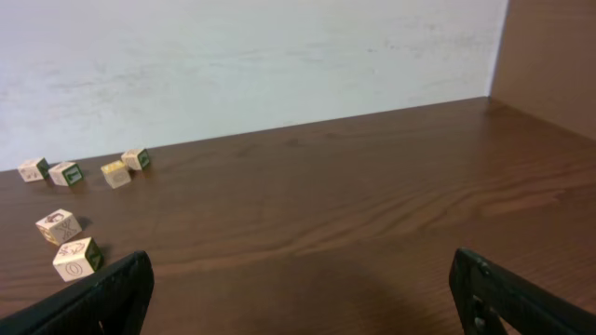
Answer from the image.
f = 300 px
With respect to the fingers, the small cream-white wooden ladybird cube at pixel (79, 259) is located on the left.
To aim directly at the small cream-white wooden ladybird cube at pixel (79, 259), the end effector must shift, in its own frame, down.
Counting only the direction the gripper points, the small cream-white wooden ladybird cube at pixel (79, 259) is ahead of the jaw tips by 0.169 m.
